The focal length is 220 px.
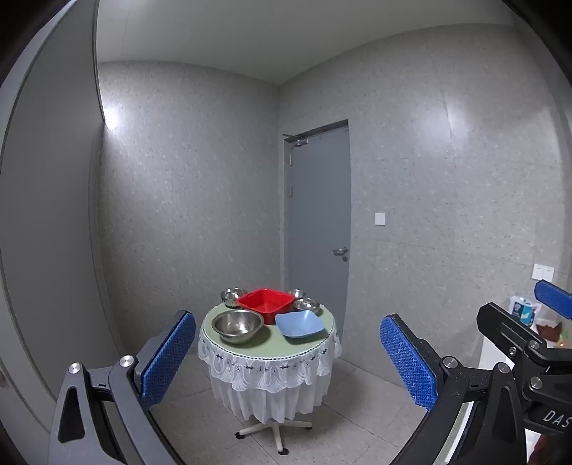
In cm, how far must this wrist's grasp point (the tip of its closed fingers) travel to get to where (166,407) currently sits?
165.2

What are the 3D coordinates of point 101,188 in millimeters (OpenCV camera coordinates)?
(-1349, -458, 1203)

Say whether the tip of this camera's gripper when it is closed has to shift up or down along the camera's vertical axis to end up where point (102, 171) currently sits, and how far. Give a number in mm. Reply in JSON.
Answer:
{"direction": "up", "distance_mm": 622}

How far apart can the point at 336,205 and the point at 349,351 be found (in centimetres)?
122.8

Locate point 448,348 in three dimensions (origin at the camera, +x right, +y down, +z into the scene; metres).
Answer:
(1.025, 0.604, 0.986)

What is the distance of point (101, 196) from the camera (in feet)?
3.997

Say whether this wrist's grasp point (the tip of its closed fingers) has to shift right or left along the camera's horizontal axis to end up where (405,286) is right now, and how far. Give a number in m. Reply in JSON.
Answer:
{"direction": "right", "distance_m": 0.799}

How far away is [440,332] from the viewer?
1.050 m

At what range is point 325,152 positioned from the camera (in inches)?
68.75

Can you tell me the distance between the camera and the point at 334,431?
100.5cm

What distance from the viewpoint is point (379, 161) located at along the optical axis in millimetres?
1329

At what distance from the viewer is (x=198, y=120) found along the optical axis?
5.232ft

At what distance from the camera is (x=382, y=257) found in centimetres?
140.8

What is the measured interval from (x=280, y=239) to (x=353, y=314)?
1.100 m

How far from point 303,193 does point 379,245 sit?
2.977ft

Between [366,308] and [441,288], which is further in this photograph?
[366,308]

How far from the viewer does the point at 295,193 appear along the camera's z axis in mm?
2121

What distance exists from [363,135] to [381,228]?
69.8 centimetres

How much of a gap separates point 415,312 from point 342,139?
140.0cm

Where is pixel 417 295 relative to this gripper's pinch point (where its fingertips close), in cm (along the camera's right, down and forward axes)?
(85.6, 25.3, 106.8)

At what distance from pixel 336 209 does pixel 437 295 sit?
1011mm

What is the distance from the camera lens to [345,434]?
97.5 cm

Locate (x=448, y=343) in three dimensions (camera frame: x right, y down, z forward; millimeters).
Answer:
(1020, 574, 995)
